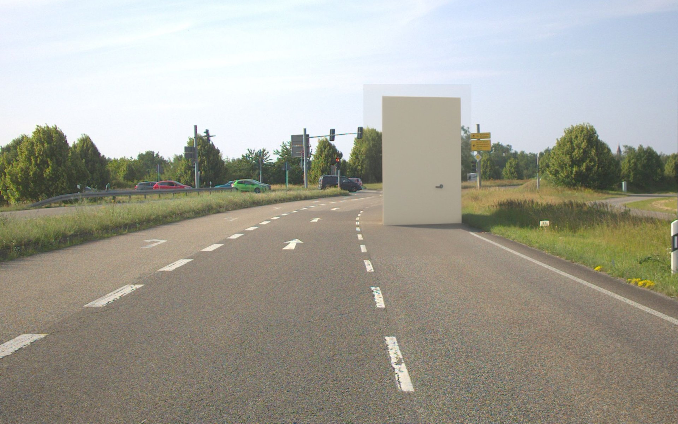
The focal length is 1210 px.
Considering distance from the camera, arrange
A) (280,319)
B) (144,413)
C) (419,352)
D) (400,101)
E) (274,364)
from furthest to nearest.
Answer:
(400,101) > (280,319) > (419,352) > (274,364) > (144,413)

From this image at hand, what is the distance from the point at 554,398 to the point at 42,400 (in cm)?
358

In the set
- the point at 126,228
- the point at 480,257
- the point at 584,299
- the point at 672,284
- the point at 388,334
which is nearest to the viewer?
the point at 388,334

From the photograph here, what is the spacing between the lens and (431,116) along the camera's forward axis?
38.4m

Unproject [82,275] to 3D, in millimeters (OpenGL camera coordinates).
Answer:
(-4024, -1062, -19131)

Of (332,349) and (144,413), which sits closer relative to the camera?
(144,413)

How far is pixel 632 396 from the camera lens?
862 centimetres

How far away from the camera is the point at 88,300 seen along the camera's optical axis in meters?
15.3

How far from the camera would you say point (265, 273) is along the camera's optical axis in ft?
64.6

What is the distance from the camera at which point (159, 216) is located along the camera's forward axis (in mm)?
42361

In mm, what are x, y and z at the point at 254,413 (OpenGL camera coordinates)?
(-535, -1327, -7862)

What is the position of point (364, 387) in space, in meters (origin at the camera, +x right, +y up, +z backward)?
(0.21, -1.32, -8.97)

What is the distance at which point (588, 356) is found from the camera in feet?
34.7

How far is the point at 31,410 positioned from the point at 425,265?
14.4 meters

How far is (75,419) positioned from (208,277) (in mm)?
11115

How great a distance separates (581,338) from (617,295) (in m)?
4.85

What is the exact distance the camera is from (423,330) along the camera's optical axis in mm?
12429

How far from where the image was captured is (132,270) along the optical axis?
20138 mm

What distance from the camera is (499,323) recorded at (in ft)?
43.0

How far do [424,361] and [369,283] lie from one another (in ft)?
25.6

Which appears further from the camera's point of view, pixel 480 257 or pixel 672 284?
pixel 480 257

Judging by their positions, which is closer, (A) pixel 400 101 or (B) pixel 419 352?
(B) pixel 419 352

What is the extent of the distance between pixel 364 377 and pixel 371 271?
1100 centimetres
